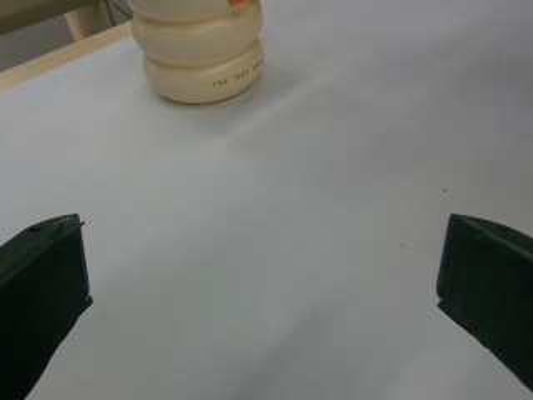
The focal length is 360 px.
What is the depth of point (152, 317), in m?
0.179
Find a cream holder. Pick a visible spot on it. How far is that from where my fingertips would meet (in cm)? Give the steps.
Where the fingertips would meet: at (264, 224), depth: about 11.4 cm
Cream holder: at (202, 57), depth: about 26.2 cm
Ahead = object depth - fingertip depth = 26.2 - 11.4 = 14.8 cm
Right of the fingertips: about -3.2 cm
Down from the fingertips: about -11.1 cm
Total distance = sqrt(ahead^2 + right^2 + down^2) = sqrt(14.8^2 + (-3.2)^2 + (-11.1)^2) = 18.8 cm
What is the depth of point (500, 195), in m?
0.211
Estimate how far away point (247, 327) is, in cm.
17.2
